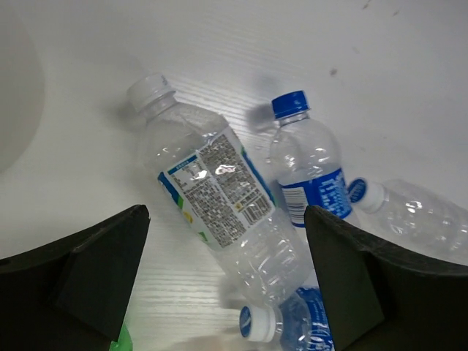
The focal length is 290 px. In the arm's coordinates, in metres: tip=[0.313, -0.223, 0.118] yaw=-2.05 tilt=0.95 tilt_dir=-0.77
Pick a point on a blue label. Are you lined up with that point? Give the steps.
Blue label: at (325, 191)
Spot straight below the gripper: (203, 204)
Error right in the picture ~ 0.102 m
Error up in the picture ~ 0.005 m
Picture right, in the arm's axes = (cos(yaw), sin(yaw)) = (cos(-2.05), sin(-2.05)) = (-0.461, -0.887)
Picture up, in the arm's axes = (-sin(yaw), cos(yaw)) = (0.887, -0.461)
Move = error right * picture right + error up * picture up = 0.102 * (-0.461, -0.887) + 0.005 * (0.887, -0.461) = (-0.043, -0.093) m
Target = tip + move = (0.313, -0.223) + (-0.043, -0.093) = (0.270, -0.316) m
Distance to move = sqrt((-0.043)**2 + (-0.093)**2) = 0.102 m
Lined up (within 0.02 m)? 0.102 >= 0.02, so no
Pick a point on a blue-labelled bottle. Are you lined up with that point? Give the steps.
Blue-labelled bottle: at (304, 149)
Spot straight below the gripper: (203, 204)
Error right in the picture ~ 0.091 m
Error up in the picture ~ 0.040 m
Picture right, in the arm's axes = (cos(yaw), sin(yaw)) = (cos(-2.05), sin(-2.05)) = (-0.461, -0.887)
Picture up, in the arm's axes = (-sin(yaw), cos(yaw)) = (0.887, -0.461)
Move = error right * picture right + error up * picture up = 0.091 * (-0.461, -0.887) + 0.040 * (0.887, -0.461) = (-0.006, -0.099) m
Target = tip + move = (0.313, -0.223) + (-0.006, -0.099) = (0.307, -0.322) m
Distance to move = sqrt((-0.006)**2 + (-0.099)**2) = 0.099 m
Lined up (within 0.02 m)? 0.099 >= 0.02, so no
